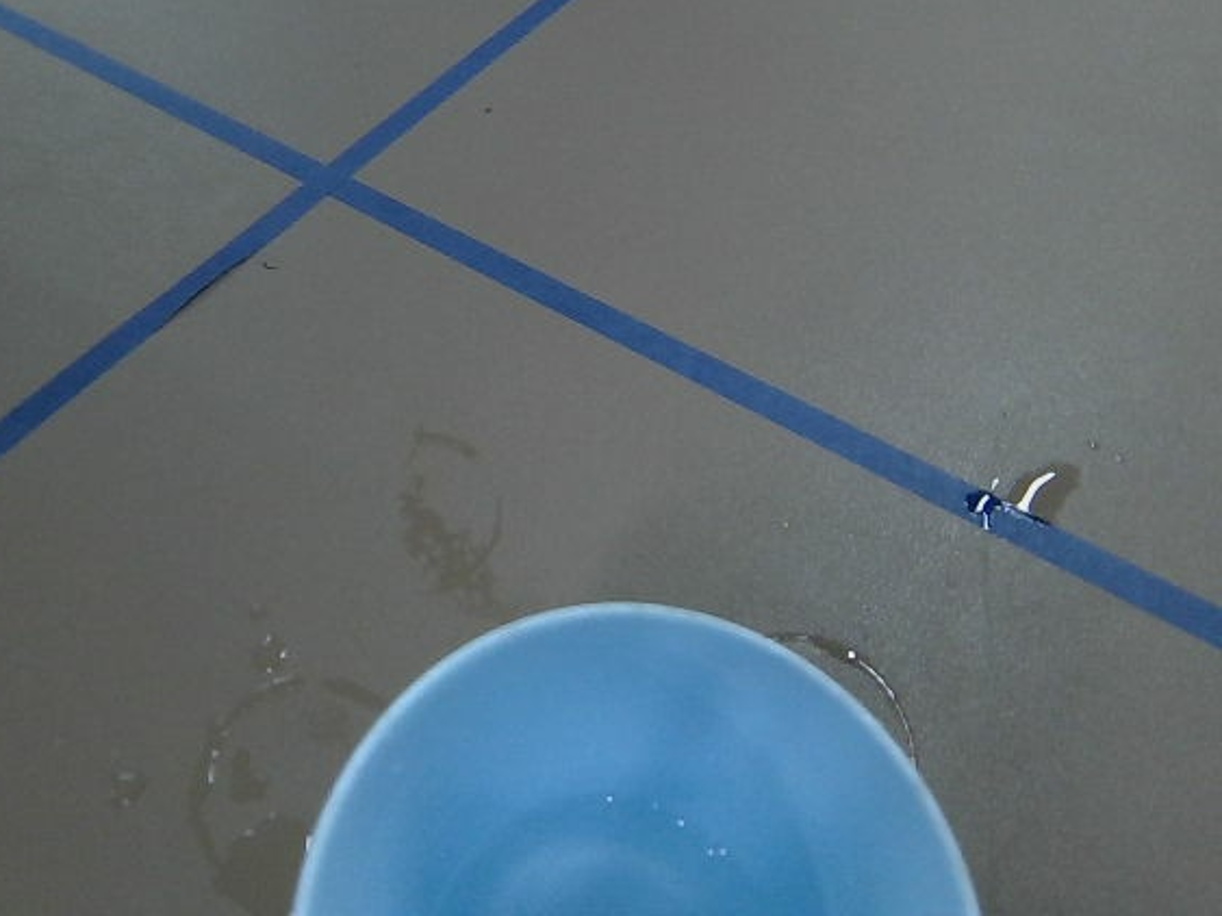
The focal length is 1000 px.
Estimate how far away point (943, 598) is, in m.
0.224
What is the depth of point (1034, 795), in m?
0.198
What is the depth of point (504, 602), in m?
0.226
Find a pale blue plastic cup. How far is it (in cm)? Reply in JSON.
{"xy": [602, 758], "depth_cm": 16.1}
